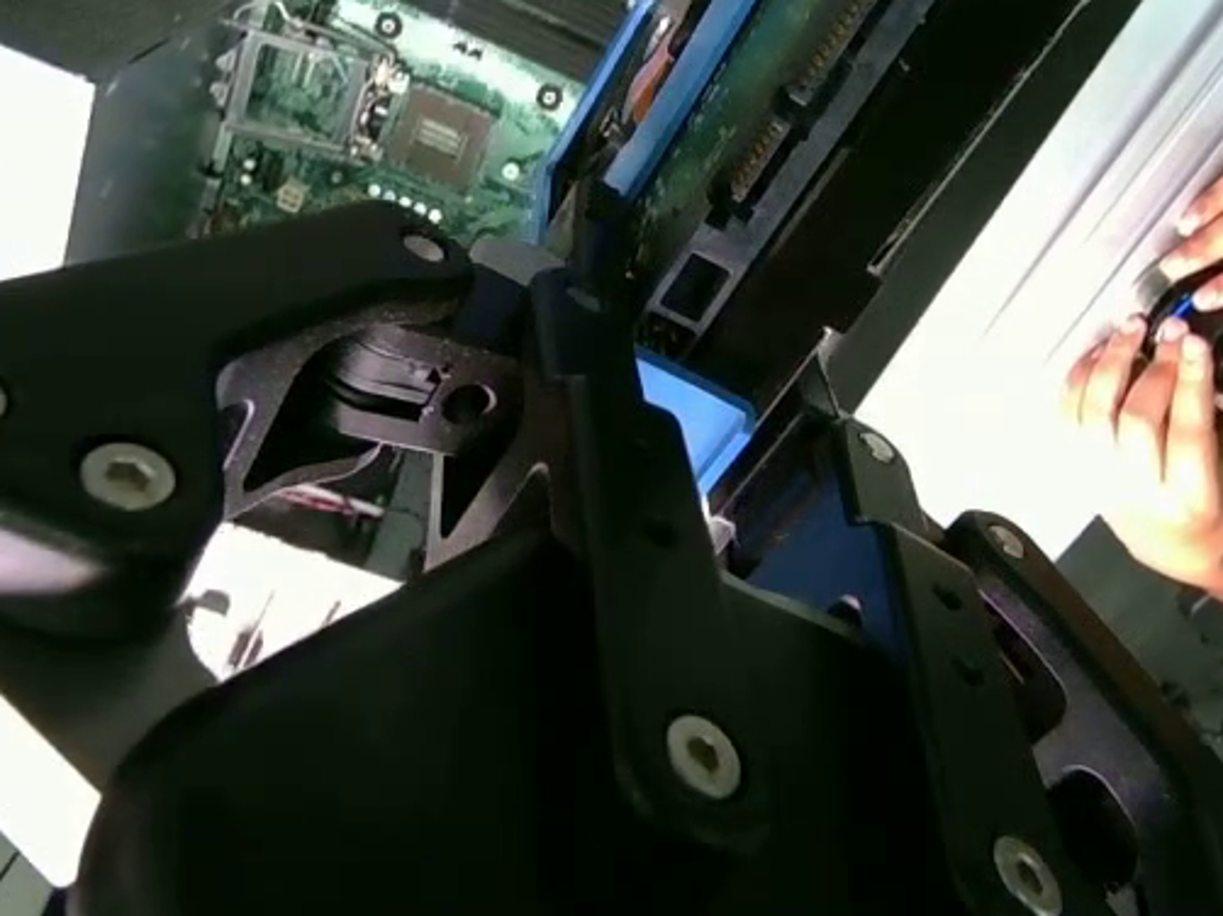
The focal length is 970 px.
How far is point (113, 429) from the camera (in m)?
0.07
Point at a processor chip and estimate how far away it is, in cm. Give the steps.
Pixel: (444, 135)
Opposite edges: (399, 122), (483, 153)
Size in pixels = sqrt((483 - 399)**2 + (153 - 122)**2) = 90 px
Actual size ~ 4.0 cm
Depth = focal length * actual size / size in pixels = 970 * 4.0 / 90 = 43.1 cm
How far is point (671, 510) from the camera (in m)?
0.09
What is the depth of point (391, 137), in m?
0.43
